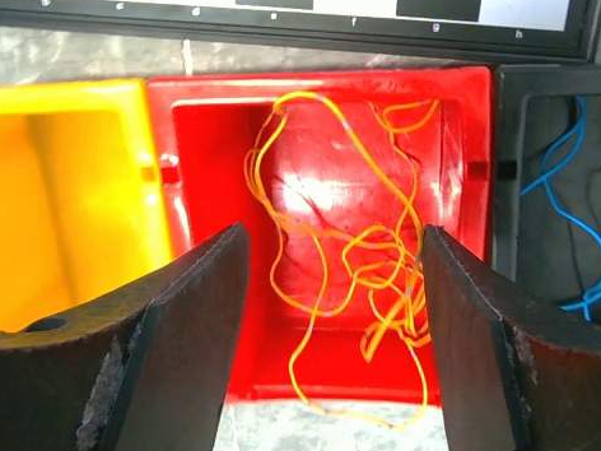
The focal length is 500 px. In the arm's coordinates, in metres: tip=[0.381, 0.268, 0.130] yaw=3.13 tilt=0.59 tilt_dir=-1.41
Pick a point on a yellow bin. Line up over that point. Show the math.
Yellow bin: pixel (52, 219)
Spot straight below the gripper: (368, 148)
Gap right in the image ≈ -0.178 m
Gap up in the image ≈ -0.046 m
Image right, in the arm's axes = (cos(yaw), sin(yaw)) = (cos(3.13), sin(3.13)) = (-1.000, 0.012)
Image up, in the arm's axes = (-sin(yaw), cos(yaw)) = (-0.012, -1.000)
Move = gap right × image right + gap up × image up = -0.178 × (-1.000, 0.012) + (-0.046) × (-0.012, -1.000) = (0.179, 0.044) m
Goal = tip + move = (0.381, 0.268) + (0.179, 0.044) = (0.560, 0.312) m
Distance to move = √(0.179² + 0.044²) = 0.184 m
Lined up to begin with (within 0.02 m)? 0.184 ≥ 0.02, so no
